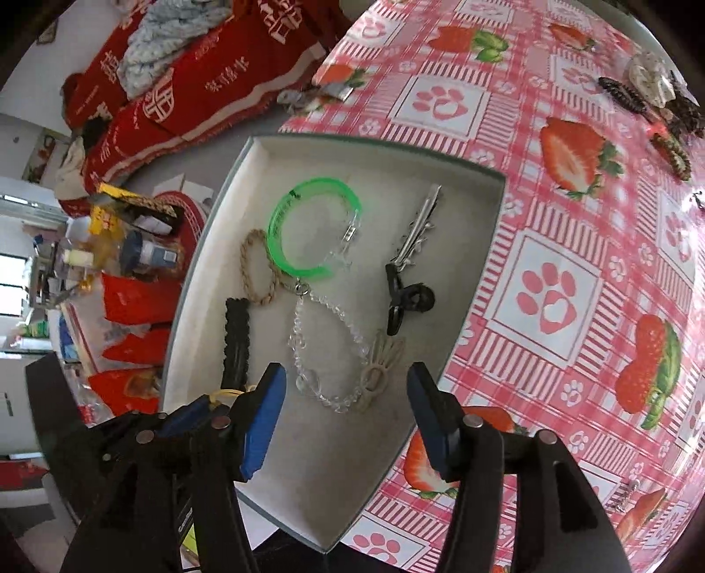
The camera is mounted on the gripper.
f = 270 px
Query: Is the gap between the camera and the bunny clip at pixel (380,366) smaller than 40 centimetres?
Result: Yes
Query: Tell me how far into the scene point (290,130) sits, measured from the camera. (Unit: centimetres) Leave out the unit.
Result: 22.8
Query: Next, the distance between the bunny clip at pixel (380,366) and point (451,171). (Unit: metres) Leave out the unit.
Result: 0.132
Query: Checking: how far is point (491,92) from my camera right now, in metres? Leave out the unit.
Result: 0.156
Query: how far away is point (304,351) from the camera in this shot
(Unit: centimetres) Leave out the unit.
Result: 19.1
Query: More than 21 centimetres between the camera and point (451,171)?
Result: No
